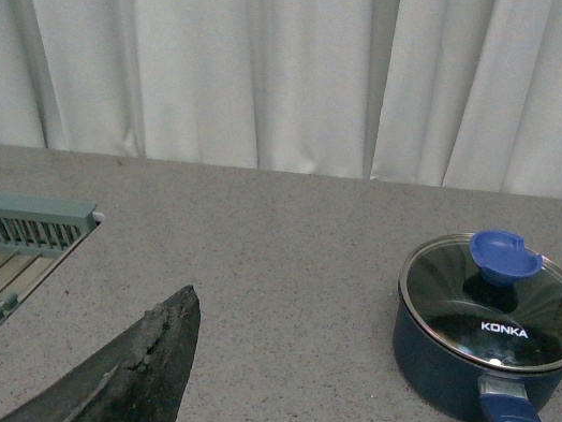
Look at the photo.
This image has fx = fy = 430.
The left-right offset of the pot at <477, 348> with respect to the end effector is 99 millimetres right.
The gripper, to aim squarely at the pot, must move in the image down.
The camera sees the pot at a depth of 325 millimetres.
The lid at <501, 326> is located 279 millimetres from the end effector's fingertips.
